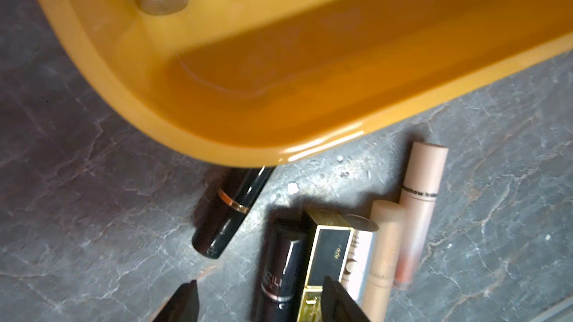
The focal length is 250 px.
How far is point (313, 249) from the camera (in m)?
0.136
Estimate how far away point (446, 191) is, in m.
0.174
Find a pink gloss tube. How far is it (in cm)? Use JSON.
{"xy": [421, 180], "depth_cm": 14.9}
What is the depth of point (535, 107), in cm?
17.4
